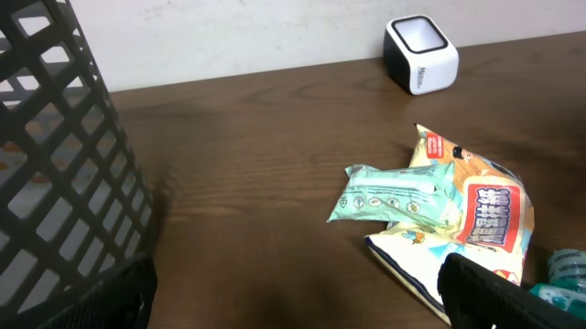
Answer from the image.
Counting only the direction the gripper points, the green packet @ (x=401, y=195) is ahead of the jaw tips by 17 centimetres.
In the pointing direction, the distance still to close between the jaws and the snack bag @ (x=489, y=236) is 13 centimetres.
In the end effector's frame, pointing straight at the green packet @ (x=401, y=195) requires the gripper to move down.
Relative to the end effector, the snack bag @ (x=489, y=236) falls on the right.
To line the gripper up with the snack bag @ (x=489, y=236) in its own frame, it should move 17 centimetres right and 10 centimetres down.
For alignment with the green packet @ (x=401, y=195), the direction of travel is right.
